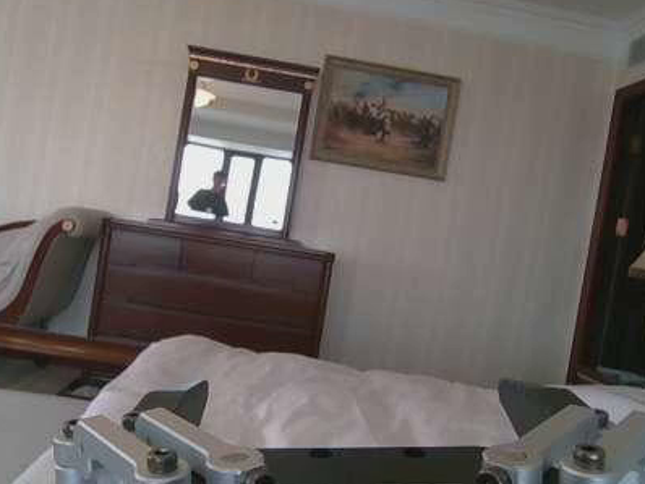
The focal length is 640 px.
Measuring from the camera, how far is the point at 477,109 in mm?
3792

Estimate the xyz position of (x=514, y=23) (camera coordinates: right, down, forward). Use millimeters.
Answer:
(1141, -1301, 3799)

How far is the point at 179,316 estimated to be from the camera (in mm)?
3172

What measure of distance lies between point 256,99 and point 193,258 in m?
1.033

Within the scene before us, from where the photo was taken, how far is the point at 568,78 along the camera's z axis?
12.598ft

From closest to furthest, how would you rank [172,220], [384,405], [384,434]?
[384,434]
[384,405]
[172,220]

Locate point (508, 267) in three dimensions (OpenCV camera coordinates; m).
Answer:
(1.112, 0.156, 3.833)

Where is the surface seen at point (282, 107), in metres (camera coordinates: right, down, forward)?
(-0.226, -0.765, 3.643)

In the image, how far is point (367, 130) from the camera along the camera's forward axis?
3.720m

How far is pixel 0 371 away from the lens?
128.02 inches

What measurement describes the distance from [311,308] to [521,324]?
4.594ft

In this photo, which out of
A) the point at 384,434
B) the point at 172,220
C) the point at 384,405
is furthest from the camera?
the point at 172,220

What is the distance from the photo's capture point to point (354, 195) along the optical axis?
12.262 feet

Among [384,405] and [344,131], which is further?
[344,131]

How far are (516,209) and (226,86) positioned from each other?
1848 millimetres

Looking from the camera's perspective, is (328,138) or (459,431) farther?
(328,138)

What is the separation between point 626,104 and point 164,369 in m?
3.338

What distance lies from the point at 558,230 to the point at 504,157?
551 millimetres

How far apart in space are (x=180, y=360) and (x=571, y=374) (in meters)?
2.953

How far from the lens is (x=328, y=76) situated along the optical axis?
3.687m

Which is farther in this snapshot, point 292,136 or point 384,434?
point 292,136

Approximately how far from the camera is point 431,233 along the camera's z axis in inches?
149.07

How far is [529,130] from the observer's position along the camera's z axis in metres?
3.825
